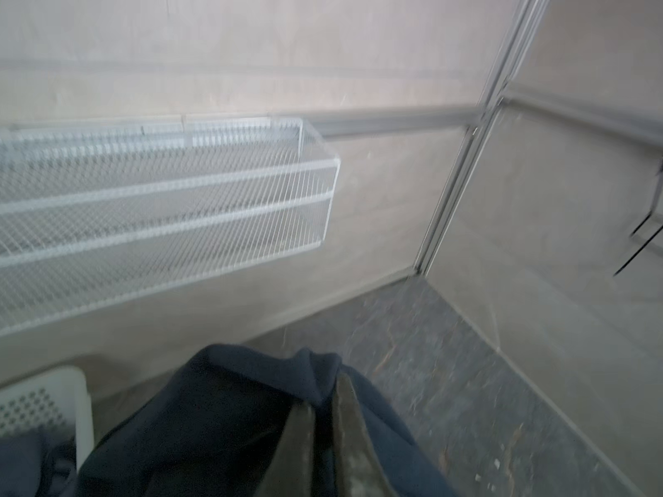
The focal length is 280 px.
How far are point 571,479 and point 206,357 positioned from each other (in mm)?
688

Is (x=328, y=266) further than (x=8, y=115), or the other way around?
(x=328, y=266)

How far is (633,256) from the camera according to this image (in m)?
0.460

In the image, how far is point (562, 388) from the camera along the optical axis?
59.5 centimetres

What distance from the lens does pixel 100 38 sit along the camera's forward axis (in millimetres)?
268

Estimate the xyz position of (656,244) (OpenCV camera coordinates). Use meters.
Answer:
(0.498, -0.005, 0.437)

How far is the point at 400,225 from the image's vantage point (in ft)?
2.271

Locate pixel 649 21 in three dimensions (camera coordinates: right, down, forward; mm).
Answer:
(437, -292, 382)

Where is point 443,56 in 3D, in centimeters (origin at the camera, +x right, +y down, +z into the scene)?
(19.3, -31.1, 47.6)

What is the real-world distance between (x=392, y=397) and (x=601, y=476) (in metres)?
0.368

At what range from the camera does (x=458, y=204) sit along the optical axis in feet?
2.282

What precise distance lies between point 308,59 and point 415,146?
0.283 metres

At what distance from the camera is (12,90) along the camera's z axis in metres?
0.257

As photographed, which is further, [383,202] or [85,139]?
[383,202]

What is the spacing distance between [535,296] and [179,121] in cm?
71.7

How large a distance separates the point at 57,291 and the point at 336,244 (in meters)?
0.447

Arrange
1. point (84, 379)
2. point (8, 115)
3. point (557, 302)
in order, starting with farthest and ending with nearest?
point (557, 302) → point (84, 379) → point (8, 115)

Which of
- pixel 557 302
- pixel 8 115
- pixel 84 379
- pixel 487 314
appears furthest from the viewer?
pixel 487 314

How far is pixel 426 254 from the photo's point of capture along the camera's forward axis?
799 mm

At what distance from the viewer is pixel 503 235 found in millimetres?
625

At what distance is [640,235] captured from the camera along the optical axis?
448mm

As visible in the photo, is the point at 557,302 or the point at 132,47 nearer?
the point at 132,47

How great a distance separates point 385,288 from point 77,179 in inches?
26.07
